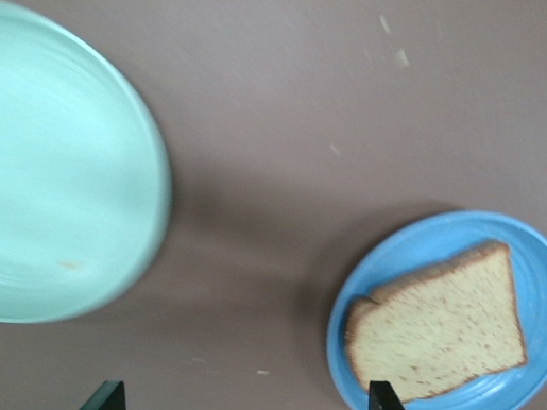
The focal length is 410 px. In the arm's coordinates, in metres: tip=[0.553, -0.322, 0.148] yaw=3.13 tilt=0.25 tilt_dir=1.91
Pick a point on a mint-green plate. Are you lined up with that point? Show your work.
Mint-green plate: at (28, 166)
Where the gripper would land: (241, 252)
Offset right in the picture ≈ -0.139 m
Offset up in the picture ≈ 0.069 m
Picture right, in the arm's axes = (cos(yaw), sin(yaw)) = (cos(3.13), sin(3.13)) = (-1.000, 0.012)
Picture up, in the arm's axes = (-sin(yaw), cos(yaw)) = (-0.012, -1.000)
Move = offset right * picture right + offset up * picture up = -0.139 * (-1.000, 0.012) + 0.069 * (-0.012, -1.000) = (0.138, -0.071) m
New position = tip + move = (0.553, -0.322) + (0.138, -0.071) = (0.691, -0.393) m
Distance to move = sqrt(0.138^2 + (-0.071)^2) = 0.155 m
Lined up (within 0.02 m)? 0.155 >= 0.02, so no
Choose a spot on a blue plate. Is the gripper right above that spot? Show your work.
Blue plate: at (542, 253)
Where the gripper would land: (241, 252)
Offset right in the picture ≈ 0.226 m
Offset up in the picture ≈ -0.005 m
Picture right, in the arm's axes = (cos(yaw), sin(yaw)) = (cos(3.13), sin(3.13)) = (-1.000, 0.012)
Picture up, in the arm's axes = (-sin(yaw), cos(yaw)) = (-0.012, -1.000)
Move = offset right * picture right + offset up * picture up = 0.226 * (-1.000, 0.012) + (-0.005) * (-0.012, -1.000) = (-0.226, 0.008) m
New position = tip + move = (0.553, -0.322) + (-0.226, 0.008) = (0.327, -0.314) m
Distance to move = sqrt((-0.226)^2 + 0.008^2) = 0.226 m
Lined up (within 0.02 m)? 0.226 >= 0.02, so no
